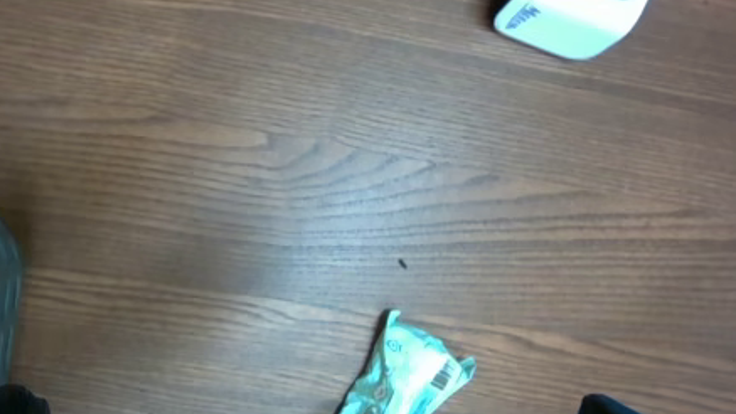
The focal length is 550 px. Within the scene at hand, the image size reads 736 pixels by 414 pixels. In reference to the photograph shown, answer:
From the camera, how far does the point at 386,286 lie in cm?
42.5

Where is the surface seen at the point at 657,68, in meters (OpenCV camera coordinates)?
(0.241, -0.116, 0.491)

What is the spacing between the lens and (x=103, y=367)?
372 mm

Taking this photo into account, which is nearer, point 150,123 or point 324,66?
point 150,123

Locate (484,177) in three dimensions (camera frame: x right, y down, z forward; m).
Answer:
(0.090, -0.023, 0.449)

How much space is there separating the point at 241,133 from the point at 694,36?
0.394 meters

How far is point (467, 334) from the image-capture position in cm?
44.0

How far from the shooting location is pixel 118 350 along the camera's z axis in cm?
37.5

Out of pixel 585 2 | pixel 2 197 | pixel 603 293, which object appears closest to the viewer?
pixel 2 197

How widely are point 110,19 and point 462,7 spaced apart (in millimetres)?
270

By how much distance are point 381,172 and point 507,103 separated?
11.9 centimetres

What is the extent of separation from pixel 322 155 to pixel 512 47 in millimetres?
179

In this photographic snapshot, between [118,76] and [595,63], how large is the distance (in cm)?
37.9

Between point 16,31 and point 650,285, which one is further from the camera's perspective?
point 650,285

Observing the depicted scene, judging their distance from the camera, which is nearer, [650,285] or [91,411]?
[91,411]

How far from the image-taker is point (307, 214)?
16.22 inches

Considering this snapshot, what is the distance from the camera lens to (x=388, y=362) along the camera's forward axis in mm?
400

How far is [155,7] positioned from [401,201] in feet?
0.768

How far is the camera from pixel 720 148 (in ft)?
1.651

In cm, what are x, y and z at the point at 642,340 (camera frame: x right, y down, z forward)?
(22.6, 11.2, 47.7)

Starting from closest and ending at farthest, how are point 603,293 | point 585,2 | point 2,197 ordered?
point 2,197
point 585,2
point 603,293

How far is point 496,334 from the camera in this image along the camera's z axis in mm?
445

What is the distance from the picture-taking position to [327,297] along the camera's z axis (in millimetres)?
413
